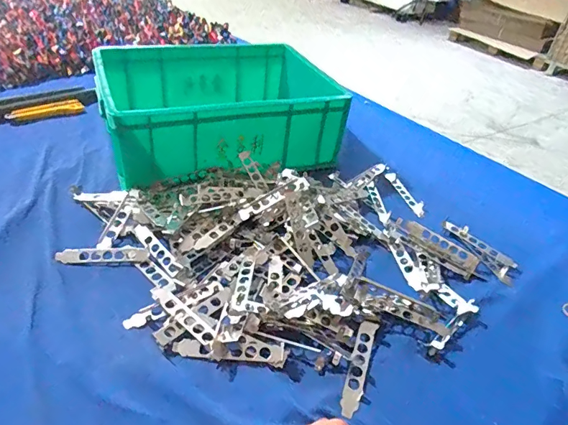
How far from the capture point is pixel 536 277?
623 millimetres

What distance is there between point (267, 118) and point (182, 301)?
0.340 m

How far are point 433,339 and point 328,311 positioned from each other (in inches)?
5.07

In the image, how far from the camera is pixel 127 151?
663mm

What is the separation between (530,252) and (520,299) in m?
0.136

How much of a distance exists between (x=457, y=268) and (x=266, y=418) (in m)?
0.349

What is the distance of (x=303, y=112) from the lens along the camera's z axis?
72.4cm

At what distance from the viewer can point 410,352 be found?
1.620ft

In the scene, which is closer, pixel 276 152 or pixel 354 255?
pixel 354 255

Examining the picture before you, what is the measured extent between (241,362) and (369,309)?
170 mm

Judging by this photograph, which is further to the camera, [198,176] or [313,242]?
[198,176]

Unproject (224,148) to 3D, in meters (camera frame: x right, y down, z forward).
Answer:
(-0.099, -0.108, 0.712)

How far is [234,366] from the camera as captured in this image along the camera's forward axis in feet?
1.501

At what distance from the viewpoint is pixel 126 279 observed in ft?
1.812

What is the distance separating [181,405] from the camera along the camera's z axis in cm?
42.4

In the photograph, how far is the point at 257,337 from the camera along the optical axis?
1.575 ft

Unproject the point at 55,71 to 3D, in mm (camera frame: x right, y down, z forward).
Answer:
(-579, -358, 1079)

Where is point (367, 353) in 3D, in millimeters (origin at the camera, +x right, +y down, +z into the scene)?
(96, 161, 486)

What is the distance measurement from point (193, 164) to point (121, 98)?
0.304 m

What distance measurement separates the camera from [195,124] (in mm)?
665

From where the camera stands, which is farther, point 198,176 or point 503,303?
point 198,176

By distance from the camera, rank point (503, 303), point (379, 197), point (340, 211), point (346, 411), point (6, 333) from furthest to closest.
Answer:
point (379, 197)
point (340, 211)
point (503, 303)
point (6, 333)
point (346, 411)

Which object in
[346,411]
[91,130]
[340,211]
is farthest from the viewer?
[91,130]
